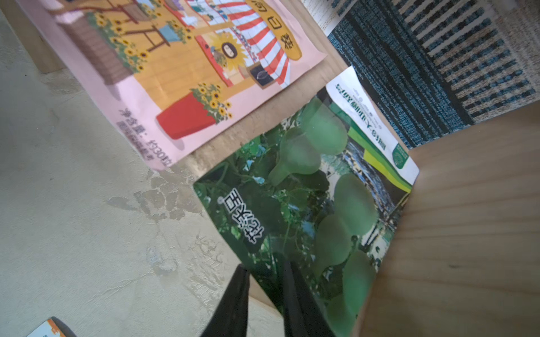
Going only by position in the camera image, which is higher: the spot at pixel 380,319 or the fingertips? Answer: The fingertips are higher in the camera image.
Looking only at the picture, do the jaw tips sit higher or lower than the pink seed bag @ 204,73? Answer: In the picture, the jaw tips appear lower than the pink seed bag @ 204,73.
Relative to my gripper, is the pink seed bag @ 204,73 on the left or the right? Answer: Left.
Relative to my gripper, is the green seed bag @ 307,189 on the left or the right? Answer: Right.
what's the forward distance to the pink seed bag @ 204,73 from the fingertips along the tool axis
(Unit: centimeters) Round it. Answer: About 6 centimeters.
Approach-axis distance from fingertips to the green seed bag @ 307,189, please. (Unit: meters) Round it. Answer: 0.04 meters along the approach axis.
